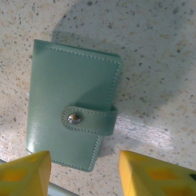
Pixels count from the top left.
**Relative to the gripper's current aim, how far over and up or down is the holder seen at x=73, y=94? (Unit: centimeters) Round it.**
left: 1, up: 2

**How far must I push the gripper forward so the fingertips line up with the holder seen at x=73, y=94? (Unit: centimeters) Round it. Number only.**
5

